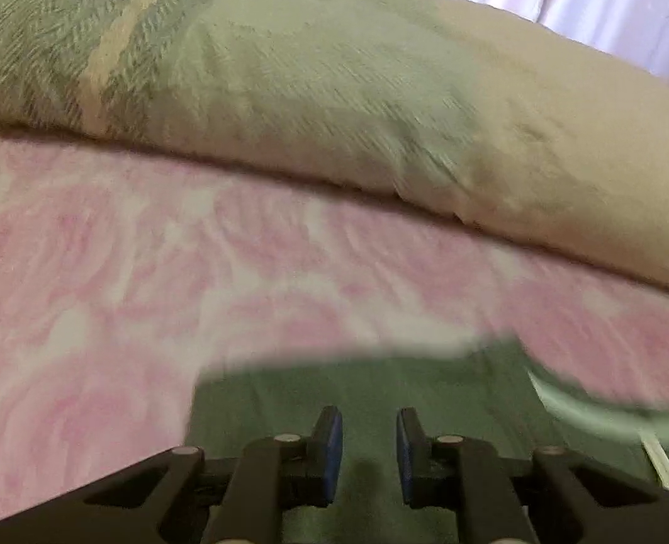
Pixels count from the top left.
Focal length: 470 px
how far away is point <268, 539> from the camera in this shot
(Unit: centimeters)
About 6.2 cm.

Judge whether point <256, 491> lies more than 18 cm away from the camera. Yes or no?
No

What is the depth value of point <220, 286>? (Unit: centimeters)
Its depth is about 23.0 cm.

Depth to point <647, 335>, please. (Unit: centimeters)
I'd estimate 28.3 cm.

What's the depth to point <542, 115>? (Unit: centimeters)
Depth: 30.7 cm.

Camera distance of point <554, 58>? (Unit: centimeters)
40.1 cm from the camera.

